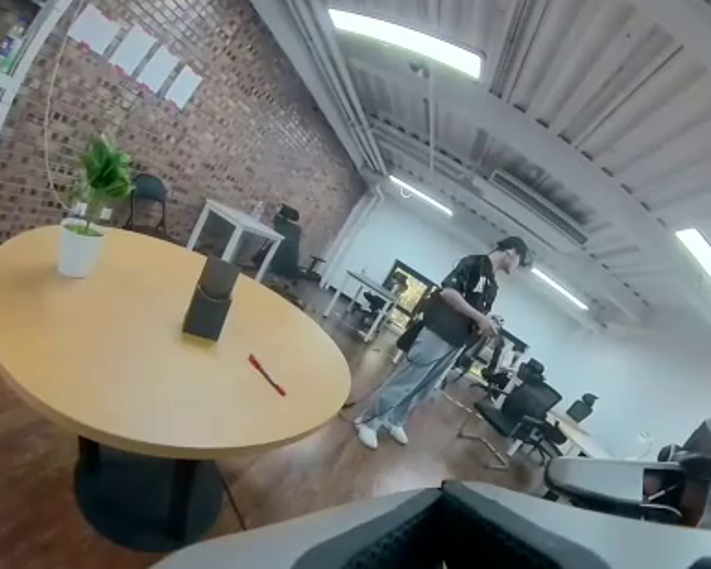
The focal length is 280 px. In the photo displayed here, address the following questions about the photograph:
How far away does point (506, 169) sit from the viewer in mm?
3076

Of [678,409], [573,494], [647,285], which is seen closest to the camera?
[573,494]

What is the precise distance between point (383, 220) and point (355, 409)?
4090 millimetres

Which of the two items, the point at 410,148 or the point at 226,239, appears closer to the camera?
the point at 226,239

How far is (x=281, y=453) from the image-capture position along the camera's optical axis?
1274 millimetres

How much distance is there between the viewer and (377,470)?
1.43 metres

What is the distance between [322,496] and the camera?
3.606 feet

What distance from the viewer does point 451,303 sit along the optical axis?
1598mm

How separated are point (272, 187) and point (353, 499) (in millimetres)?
3540

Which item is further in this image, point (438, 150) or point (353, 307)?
point (353, 307)

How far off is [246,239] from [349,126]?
208.4 centimetres

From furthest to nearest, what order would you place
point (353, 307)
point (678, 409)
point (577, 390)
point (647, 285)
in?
1. point (353, 307)
2. point (577, 390)
3. point (647, 285)
4. point (678, 409)

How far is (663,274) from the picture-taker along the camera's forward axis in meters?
2.10

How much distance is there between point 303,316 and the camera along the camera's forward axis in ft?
3.71

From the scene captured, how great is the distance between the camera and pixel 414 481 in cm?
144.0

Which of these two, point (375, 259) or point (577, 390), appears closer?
point (577, 390)

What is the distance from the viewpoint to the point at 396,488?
1.32 m

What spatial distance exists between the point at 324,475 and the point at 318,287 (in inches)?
172.39

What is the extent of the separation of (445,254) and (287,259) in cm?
280.5

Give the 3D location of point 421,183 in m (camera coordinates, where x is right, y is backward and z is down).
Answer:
(1.153, -5.129, -1.907)

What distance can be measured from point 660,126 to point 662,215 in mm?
1009

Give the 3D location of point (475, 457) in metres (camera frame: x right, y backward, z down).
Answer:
(1.034, -2.038, 1.566)

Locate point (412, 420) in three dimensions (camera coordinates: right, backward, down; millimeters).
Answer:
(472, -2265, 1213)
